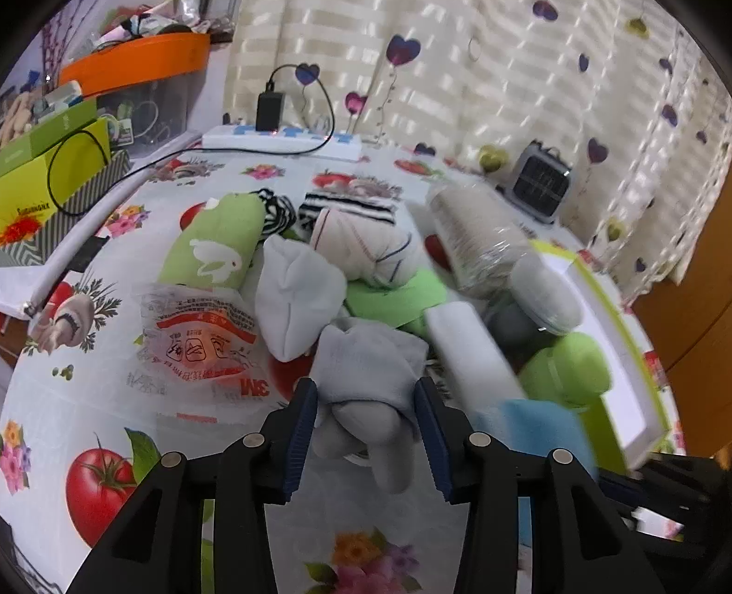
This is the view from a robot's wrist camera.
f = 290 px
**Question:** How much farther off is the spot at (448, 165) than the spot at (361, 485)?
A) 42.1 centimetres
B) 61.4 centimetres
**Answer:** A) 42.1 centimetres

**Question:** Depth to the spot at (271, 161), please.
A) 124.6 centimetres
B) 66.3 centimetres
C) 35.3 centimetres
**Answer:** C) 35.3 centimetres

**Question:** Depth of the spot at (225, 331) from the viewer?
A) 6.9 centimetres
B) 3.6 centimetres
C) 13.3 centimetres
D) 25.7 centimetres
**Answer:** C) 13.3 centimetres

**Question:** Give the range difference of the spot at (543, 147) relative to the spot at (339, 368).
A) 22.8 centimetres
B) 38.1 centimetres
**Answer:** B) 38.1 centimetres

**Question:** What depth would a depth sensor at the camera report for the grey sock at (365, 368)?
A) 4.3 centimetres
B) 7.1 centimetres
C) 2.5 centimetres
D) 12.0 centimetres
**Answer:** D) 12.0 centimetres

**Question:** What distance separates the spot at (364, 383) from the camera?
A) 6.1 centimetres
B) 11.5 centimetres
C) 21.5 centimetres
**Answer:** B) 11.5 centimetres

